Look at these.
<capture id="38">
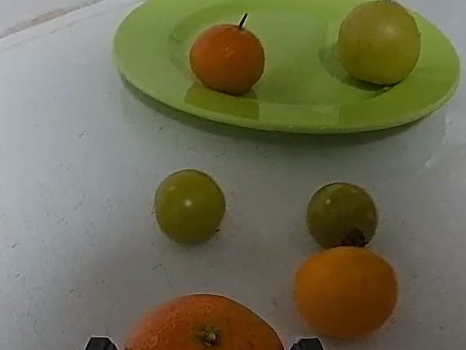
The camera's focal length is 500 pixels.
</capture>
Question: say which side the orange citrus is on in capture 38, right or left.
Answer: Right

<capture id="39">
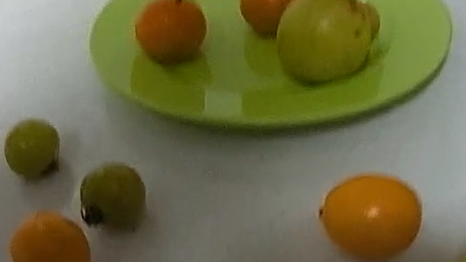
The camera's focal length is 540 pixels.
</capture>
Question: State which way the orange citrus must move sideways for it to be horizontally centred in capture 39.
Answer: Left

